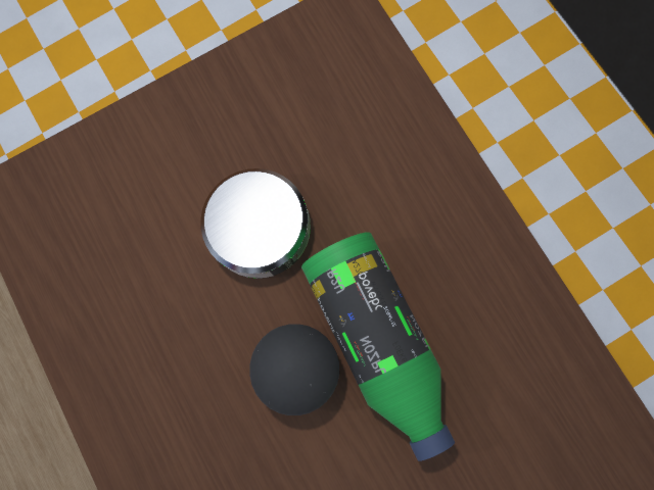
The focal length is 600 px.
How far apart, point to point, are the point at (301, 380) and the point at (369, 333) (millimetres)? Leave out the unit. 57
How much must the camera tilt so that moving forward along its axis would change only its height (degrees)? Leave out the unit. 12
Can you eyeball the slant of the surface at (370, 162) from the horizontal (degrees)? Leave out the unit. 0
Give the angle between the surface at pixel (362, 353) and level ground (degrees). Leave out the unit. 36
